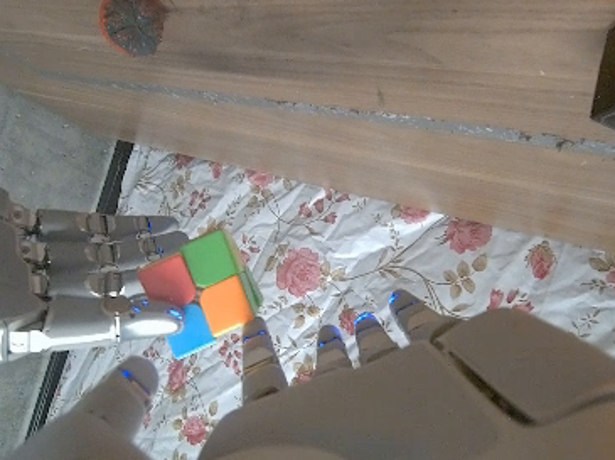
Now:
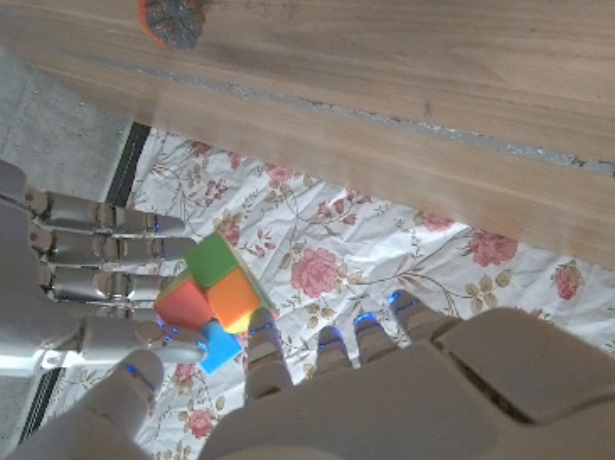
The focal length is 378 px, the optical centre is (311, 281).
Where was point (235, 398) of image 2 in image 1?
[230, 401]
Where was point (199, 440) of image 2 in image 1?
[196, 445]
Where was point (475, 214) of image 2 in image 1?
[449, 203]
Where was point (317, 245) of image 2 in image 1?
[300, 245]
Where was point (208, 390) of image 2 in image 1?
[201, 396]
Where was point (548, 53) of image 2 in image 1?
[472, 31]
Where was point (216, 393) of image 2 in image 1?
[209, 398]
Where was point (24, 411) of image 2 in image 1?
[21, 433]
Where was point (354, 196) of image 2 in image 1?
[333, 195]
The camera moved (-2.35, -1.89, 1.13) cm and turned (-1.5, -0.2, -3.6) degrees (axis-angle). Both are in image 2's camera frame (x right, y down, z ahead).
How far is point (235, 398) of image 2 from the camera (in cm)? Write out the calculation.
Match in image 1: (230, 401)
Lens distortion: small, but non-square pixels can throw off triangulation
Depth ≈ 65.2 cm
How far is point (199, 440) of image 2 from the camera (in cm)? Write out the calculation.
Match in image 1: (196, 445)
Lens distortion: small, but non-square pixels can throw off triangulation
Depth ≈ 67.0 cm
